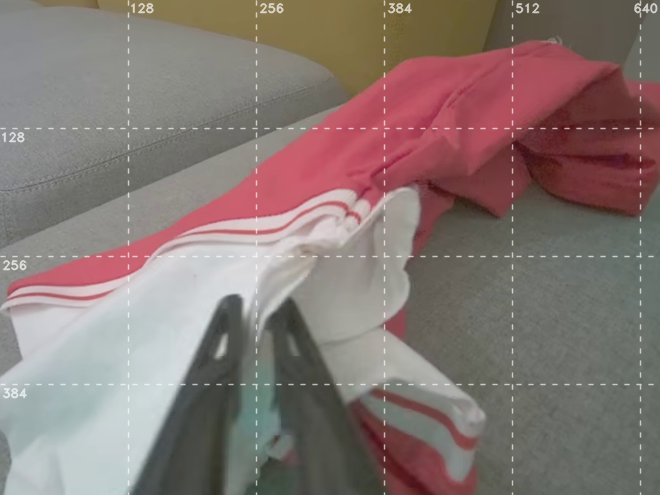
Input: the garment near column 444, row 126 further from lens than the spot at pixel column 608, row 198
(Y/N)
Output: N
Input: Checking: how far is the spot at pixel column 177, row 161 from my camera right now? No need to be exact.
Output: 18 inches
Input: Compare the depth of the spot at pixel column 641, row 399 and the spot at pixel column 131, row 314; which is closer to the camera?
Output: the spot at pixel column 131, row 314
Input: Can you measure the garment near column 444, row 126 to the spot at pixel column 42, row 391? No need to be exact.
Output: 7 inches
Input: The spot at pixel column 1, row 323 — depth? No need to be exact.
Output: 6 inches
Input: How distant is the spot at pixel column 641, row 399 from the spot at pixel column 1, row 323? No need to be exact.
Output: 11 inches
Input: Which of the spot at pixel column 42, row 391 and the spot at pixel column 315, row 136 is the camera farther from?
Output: the spot at pixel column 315, row 136
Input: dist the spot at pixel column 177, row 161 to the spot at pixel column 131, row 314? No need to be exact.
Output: 14 inches
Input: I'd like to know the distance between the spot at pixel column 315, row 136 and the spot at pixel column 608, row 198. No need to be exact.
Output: 7 inches
